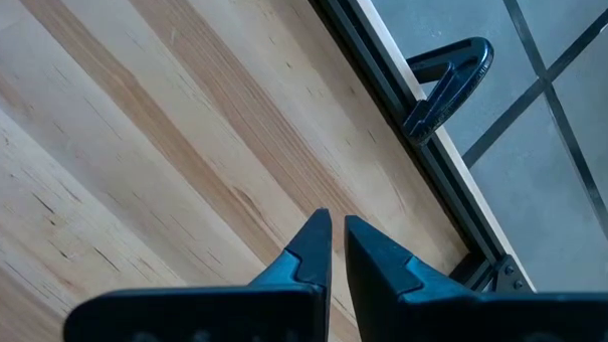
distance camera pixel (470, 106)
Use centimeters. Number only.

139.2

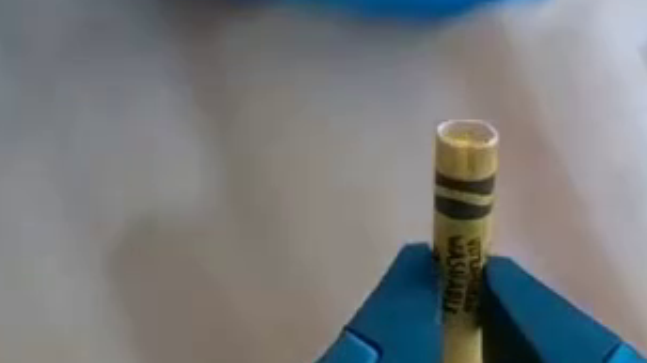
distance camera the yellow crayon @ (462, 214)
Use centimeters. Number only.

9.5

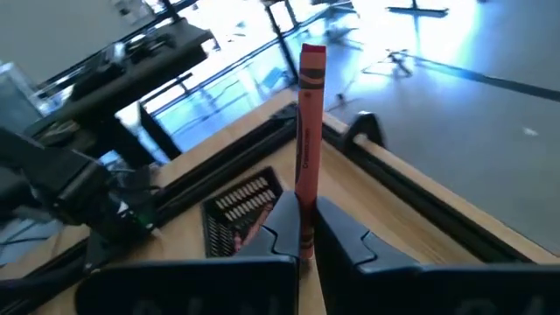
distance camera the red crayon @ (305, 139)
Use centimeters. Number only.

9.3

